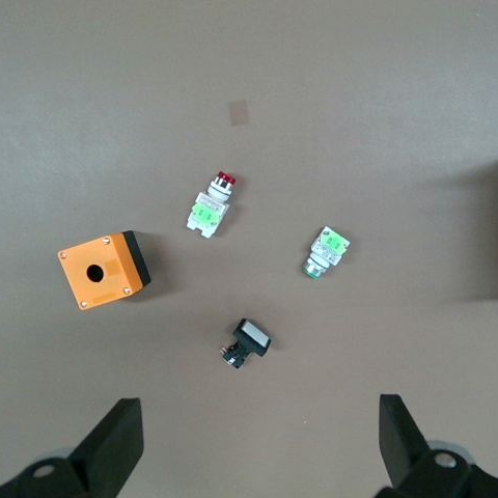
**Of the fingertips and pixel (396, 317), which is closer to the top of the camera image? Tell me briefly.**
Pixel (396, 317) is closer to the top edge than the fingertips.

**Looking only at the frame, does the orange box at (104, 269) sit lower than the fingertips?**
No.

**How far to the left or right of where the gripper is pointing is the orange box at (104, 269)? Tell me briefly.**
Maybe 212 mm to the left.

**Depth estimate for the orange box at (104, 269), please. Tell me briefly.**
482 mm, roughly.

